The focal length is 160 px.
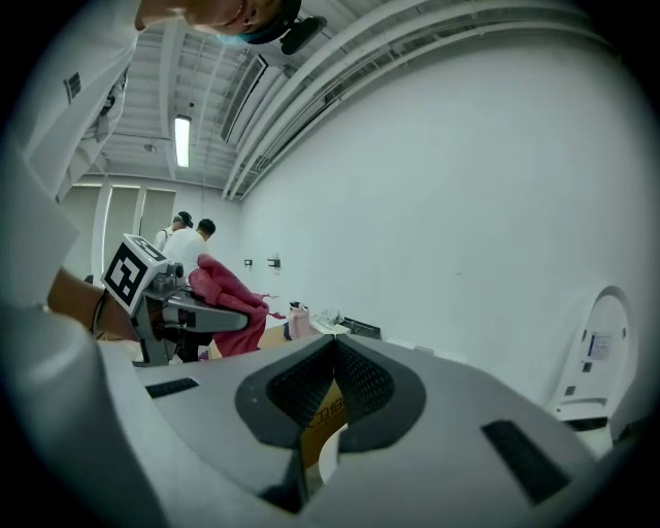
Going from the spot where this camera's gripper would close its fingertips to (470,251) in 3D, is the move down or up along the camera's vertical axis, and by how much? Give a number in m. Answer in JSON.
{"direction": "up", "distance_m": 0.094}

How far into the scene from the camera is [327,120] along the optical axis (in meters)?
1.278

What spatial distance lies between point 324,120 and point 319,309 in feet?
6.290

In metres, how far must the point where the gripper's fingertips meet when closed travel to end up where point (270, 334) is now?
1.020

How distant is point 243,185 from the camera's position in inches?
120.70

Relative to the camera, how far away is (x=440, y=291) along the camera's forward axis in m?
0.660

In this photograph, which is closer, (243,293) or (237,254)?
(243,293)

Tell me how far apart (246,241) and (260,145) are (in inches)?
74.21

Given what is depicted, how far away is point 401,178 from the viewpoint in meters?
0.800

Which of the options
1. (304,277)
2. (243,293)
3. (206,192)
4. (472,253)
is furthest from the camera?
(206,192)

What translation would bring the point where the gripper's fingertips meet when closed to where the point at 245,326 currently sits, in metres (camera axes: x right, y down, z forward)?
(-0.103, 0.032, 0.068)

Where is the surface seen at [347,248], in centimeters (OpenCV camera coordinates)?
(10.7, -8.7, 108.8)

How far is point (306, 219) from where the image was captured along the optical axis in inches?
57.02

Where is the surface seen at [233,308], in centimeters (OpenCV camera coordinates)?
(-11.6, 5.7, 16.1)

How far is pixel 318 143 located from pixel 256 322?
1.739 metres

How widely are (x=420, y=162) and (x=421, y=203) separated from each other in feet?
0.815

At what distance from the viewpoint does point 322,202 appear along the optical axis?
1.292 meters

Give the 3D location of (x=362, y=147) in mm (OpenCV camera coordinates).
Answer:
(225, -829, 987)

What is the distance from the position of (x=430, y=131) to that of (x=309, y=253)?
126.7 centimetres

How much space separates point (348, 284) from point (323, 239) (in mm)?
432

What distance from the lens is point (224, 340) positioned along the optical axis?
0.160m

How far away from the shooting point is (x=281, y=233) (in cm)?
182.0

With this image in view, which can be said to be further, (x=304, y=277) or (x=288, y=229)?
(x=288, y=229)

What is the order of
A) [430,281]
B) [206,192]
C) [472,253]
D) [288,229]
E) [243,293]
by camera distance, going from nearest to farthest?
[243,293] < [472,253] < [430,281] < [288,229] < [206,192]

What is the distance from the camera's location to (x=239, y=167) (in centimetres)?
233.1

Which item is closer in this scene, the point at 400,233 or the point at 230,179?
the point at 400,233

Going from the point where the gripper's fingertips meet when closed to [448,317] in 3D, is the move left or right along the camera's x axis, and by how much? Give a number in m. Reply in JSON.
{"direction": "right", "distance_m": 0.571}
